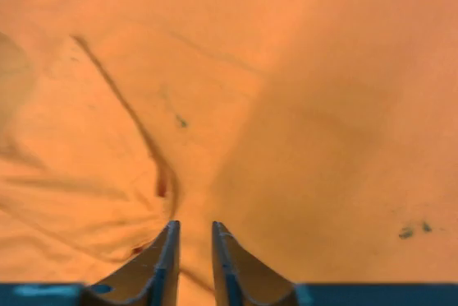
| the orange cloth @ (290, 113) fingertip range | 0.100 meters |
